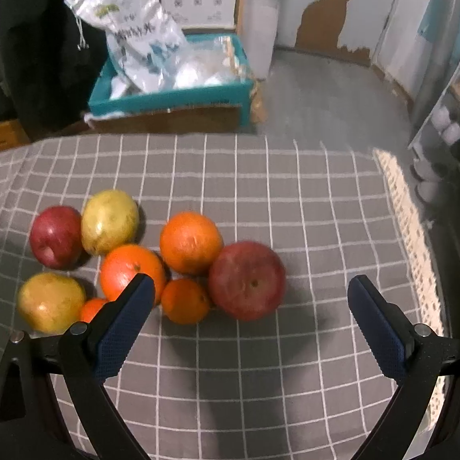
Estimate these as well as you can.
In this image, is the large red apple at column 247, row 273 narrower than 0.04 meters? -> no
what's the real distance the fruit at column 190, row 239 to the large red apple at column 247, row 273
Tell me briefly. -> They're about 0.063 meters apart.
What's the camera's distance to the large red apple at column 247, row 273? Tell me briefly. -> Roughly 0.200 meters from the viewpoint.
i need the depth for the fruit at column 190, row 239
Tell me briefly. -> About 0.221 meters.
